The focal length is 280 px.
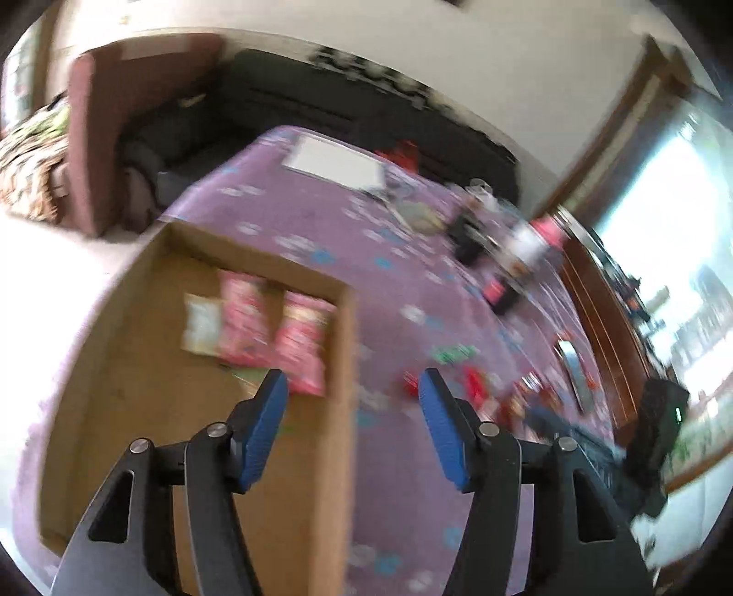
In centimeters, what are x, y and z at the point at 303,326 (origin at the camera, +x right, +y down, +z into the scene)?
(-4.4, 2.2, 24.9)

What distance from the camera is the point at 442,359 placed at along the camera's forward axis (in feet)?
1.012

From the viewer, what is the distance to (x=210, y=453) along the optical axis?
62 mm

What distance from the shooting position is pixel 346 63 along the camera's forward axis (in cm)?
109.9

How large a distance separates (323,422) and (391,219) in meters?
0.367

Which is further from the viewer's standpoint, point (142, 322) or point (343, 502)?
point (142, 322)

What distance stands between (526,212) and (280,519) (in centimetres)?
217.5

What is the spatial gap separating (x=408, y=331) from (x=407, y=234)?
8.17 inches

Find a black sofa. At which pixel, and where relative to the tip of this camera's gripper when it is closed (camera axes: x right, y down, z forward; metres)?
(320, 109), offset (-0.164, -1.001, 1.056)

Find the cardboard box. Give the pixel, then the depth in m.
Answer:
[341, 357], 0.247 m

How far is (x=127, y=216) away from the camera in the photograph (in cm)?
100.3

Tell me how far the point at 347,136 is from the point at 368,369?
1.341 m

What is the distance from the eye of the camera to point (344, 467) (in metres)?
0.176

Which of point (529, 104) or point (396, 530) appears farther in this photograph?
point (529, 104)

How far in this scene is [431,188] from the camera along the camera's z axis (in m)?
0.636

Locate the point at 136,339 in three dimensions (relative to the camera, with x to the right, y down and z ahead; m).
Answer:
(-0.176, 0.032, 0.179)

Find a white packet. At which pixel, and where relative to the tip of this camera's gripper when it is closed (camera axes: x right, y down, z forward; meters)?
[201,323], offset (-0.123, -0.016, 0.076)

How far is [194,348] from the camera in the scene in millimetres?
193

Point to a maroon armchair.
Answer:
[105, 134]

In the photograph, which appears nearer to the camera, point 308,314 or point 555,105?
point 308,314

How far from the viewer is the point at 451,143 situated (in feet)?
4.270

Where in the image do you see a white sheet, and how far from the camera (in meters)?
[334,160], 0.524 meters
